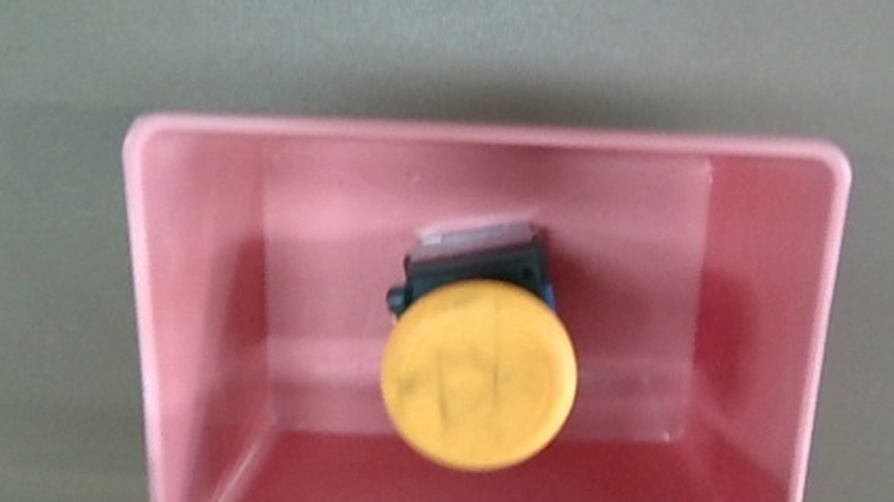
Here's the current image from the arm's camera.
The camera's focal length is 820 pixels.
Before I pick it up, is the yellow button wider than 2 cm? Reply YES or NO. YES.
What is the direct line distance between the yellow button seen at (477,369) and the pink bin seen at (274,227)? 9.8 cm.
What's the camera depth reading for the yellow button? 15.8 cm.
